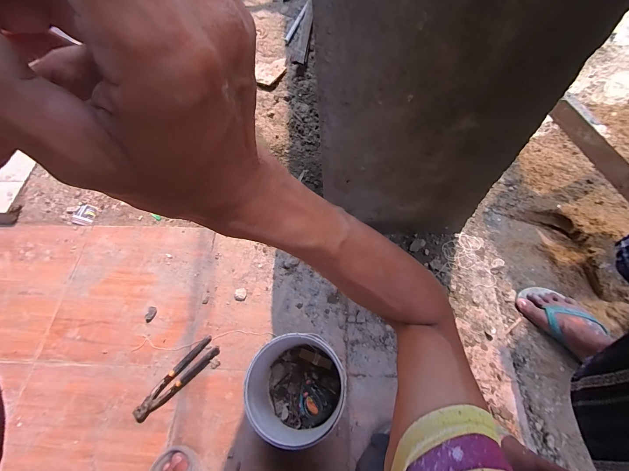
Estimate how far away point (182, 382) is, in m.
0.705
